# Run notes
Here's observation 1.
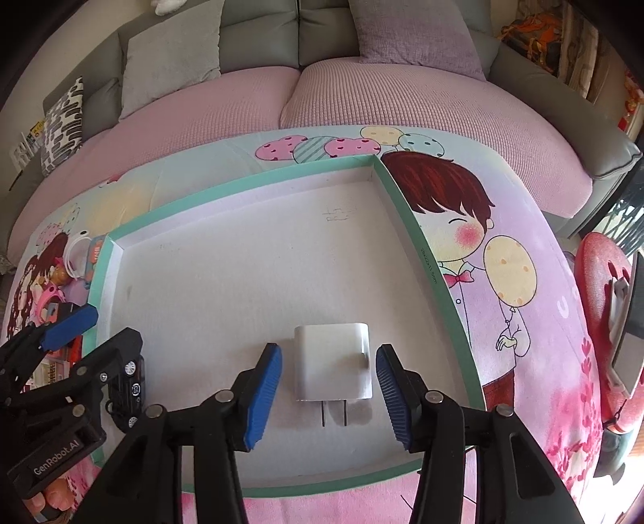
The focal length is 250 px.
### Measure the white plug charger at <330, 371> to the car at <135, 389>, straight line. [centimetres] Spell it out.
Fourteen centimetres

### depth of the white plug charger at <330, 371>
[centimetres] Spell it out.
Twelve centimetres

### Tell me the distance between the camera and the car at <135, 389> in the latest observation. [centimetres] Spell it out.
Thirteen centimetres

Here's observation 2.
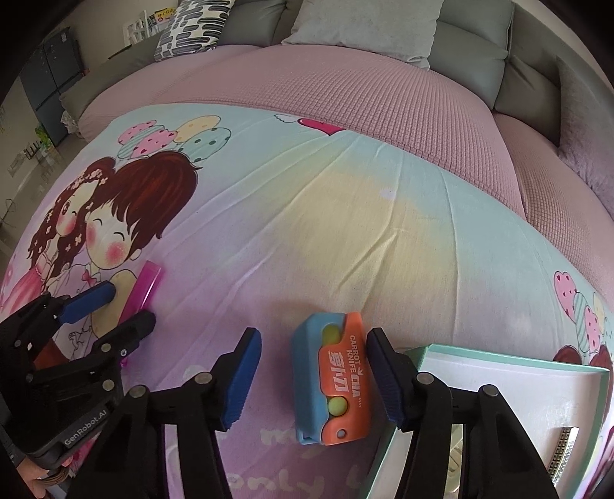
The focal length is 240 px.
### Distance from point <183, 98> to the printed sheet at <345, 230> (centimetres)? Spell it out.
Forty-two centimetres

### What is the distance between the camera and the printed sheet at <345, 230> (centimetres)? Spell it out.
Sixteen centimetres

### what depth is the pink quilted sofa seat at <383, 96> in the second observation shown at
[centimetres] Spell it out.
Twenty-seven centimetres

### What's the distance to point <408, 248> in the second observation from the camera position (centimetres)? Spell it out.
Fifteen centimetres

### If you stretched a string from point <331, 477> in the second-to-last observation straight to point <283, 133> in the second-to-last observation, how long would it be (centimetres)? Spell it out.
Thirty-six centimetres

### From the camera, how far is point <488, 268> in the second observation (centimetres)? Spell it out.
Fifteen centimetres

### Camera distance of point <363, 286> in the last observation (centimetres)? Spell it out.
Fourteen centimetres

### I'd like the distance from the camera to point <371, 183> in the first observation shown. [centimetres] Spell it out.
Twenty-one centimetres

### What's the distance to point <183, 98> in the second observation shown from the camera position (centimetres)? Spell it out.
Thirty centimetres

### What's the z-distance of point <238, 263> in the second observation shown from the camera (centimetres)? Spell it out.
Fifteen centimetres

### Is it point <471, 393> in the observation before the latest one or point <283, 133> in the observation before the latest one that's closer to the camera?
Point <471, 393> in the observation before the latest one

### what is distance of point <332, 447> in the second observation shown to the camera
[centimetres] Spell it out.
Eleven centimetres

